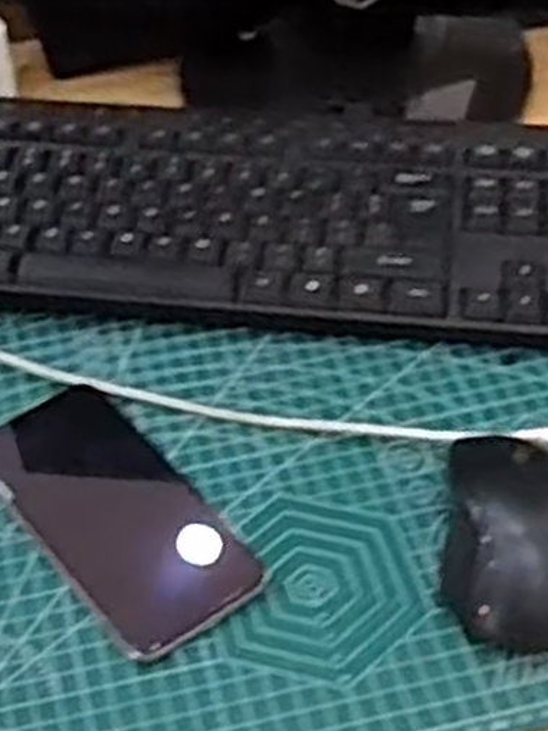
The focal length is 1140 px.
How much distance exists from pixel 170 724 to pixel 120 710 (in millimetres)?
21

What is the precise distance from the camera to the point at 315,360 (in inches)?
21.62

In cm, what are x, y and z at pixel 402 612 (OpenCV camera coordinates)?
(5.2, 9.9, 45.1)

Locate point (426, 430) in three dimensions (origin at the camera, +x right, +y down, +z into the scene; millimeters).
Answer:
(68, 30, 516)

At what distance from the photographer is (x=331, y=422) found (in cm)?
52.1

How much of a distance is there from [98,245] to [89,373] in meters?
0.069

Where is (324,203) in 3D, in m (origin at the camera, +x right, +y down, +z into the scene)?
(0.024, -0.077, 0.585)

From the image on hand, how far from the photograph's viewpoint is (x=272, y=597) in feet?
1.491

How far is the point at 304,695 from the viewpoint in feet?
1.391

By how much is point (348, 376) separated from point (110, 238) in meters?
0.137

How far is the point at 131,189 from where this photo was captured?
1.939ft

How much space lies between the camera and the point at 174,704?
419 mm

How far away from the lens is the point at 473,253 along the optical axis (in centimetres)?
56.7

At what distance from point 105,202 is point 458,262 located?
17.6cm

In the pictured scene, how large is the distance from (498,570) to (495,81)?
18.84 inches

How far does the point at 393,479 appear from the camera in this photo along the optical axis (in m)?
0.500

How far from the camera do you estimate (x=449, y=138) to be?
0.623 m

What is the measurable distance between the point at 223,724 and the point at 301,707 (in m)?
0.031
